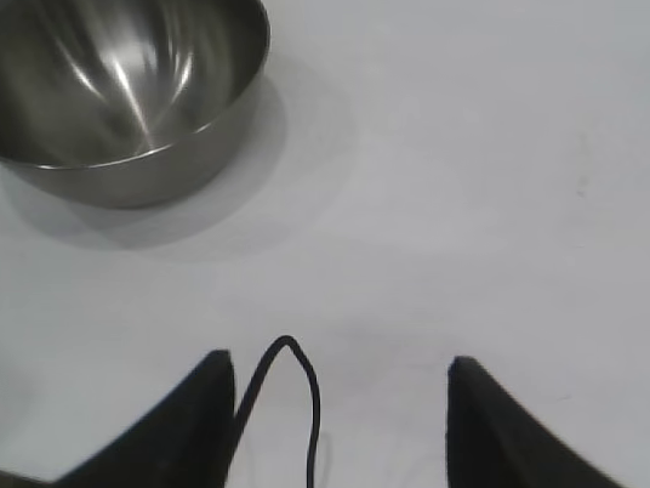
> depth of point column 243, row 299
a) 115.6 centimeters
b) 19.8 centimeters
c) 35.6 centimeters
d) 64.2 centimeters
c)
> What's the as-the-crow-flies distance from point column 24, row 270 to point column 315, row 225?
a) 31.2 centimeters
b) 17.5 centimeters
b)
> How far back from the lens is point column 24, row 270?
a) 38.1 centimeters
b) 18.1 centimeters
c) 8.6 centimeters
a)
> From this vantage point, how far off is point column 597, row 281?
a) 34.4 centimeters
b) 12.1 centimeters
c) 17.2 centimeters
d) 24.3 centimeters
a)
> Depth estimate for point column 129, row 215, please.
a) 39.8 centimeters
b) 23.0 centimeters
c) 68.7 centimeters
a)
